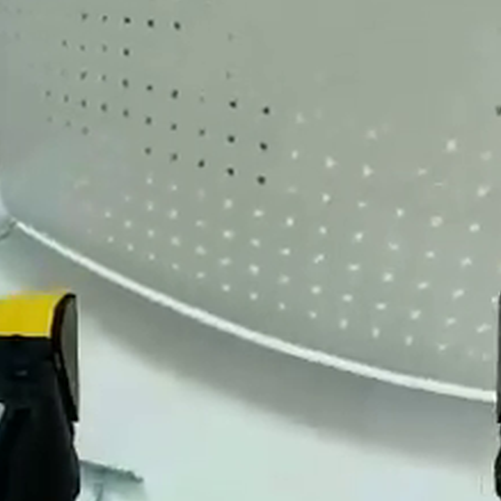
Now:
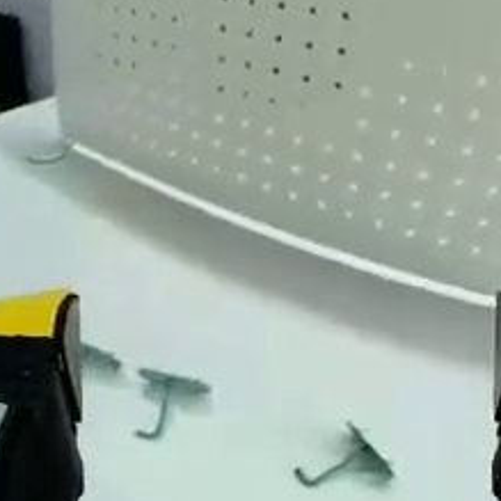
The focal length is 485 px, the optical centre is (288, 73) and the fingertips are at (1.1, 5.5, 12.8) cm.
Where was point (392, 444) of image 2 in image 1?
out of view
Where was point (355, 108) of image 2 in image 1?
[314, 179]
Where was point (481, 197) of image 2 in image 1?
[439, 267]
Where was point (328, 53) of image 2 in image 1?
[282, 123]
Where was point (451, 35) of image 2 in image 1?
[395, 110]
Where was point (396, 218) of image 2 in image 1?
[365, 291]
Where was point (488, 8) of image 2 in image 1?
[427, 84]
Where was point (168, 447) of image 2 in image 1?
out of view
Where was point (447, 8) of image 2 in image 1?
[388, 84]
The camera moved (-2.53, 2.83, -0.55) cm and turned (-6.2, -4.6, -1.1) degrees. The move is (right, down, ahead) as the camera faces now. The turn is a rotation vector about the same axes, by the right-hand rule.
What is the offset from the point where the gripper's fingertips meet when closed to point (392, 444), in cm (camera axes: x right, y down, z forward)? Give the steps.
In image 1: out of view, so can't triangulate
Estimated depth ~ 21.1 cm
Right of the camera ~ 5.9 cm
Down from the camera ~ 21.1 cm
From the fingertips = (right, down, depth) - fingertips = (5.9, 21.1, 21.1) - (1.1, 5.5, 12.8) = (4.8, 15.6, 8.3) cm
Would closing now pinch that exact spot? no
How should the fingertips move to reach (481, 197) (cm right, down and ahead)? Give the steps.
In image 1: (439, 267)
Lens distortion: too large to triangulate
Estimated depth ~ 31.7 cm
Right of the camera ~ 13.7 cm
Down from the camera ~ 8.8 cm
From the fingertips = (right, down, depth) - fingertips = (13.7, 8.8, 31.7) - (1.1, 5.5, 12.8) = (12.6, 3.3, 18.9) cm
Would closing now pinch that exact spot? no
